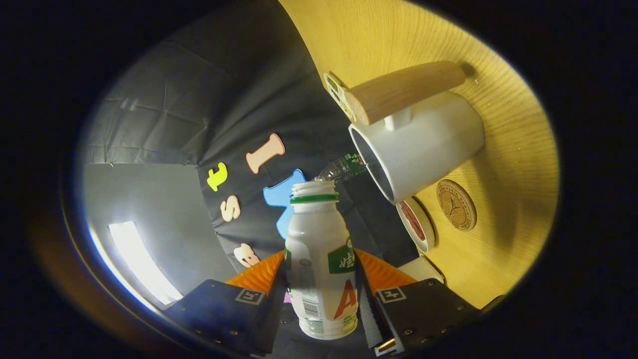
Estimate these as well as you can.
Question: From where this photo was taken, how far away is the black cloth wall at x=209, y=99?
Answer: ~0.605m

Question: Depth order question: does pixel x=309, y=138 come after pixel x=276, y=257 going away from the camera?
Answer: Yes

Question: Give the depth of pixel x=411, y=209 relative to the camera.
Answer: ~0.311m

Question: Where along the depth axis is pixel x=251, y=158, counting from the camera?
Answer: ~0.897m

